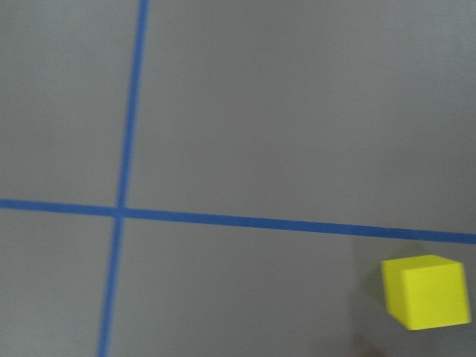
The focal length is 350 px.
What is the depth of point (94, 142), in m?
0.360
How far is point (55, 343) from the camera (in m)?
0.356
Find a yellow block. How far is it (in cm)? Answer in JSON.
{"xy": [425, 285], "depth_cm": 29.3}
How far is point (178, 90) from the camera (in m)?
0.358
